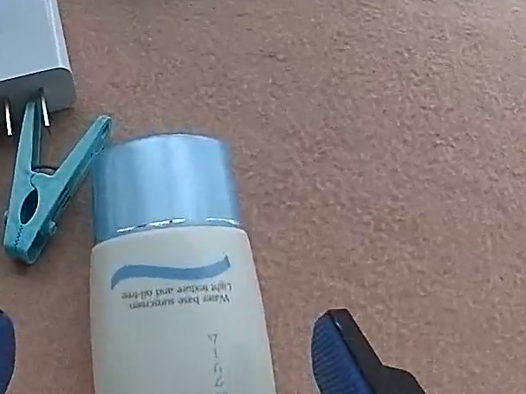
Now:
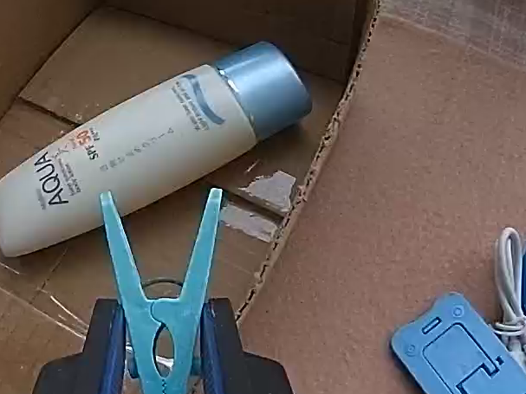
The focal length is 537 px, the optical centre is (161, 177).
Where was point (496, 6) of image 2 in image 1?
out of view
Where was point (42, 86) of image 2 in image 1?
out of view
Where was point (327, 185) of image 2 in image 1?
out of view
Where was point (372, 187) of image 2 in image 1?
out of view
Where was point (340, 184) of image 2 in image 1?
out of view
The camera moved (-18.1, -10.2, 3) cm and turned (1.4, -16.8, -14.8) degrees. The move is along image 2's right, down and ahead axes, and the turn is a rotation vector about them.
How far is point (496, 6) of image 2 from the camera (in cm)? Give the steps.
Same point in image 1: out of view, so can't triangulate
Estimated depth ≈ 27.2 cm
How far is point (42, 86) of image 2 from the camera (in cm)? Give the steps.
Same point in image 1: out of view, so can't triangulate
Estimated depth ≈ 27.3 cm
